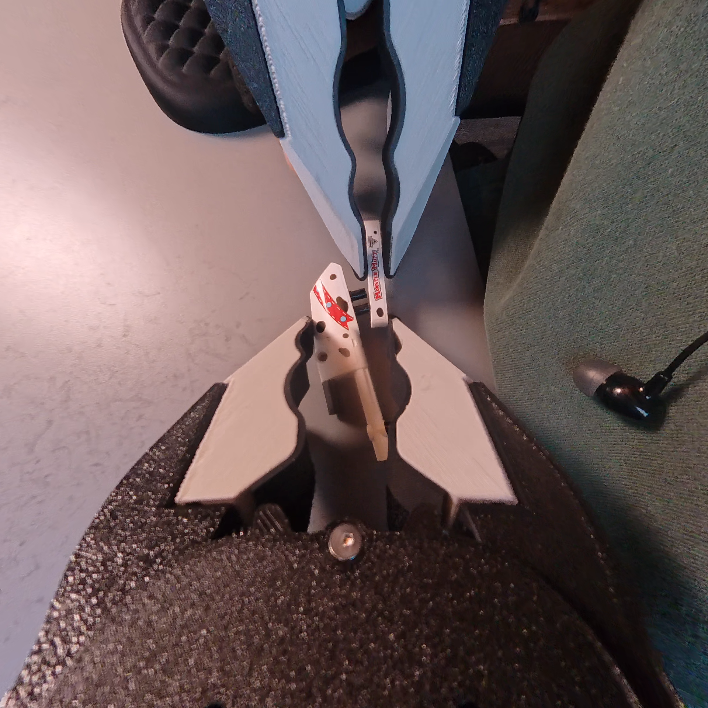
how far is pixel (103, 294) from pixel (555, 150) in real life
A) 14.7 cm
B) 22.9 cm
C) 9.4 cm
B
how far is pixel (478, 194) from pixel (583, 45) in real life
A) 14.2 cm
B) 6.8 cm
B
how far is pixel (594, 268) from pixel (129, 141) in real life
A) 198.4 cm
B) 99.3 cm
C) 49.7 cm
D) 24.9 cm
D
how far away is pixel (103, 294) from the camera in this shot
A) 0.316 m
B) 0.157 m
B
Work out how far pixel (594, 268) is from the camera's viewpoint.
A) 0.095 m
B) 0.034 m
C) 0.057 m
A
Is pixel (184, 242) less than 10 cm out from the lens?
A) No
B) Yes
A
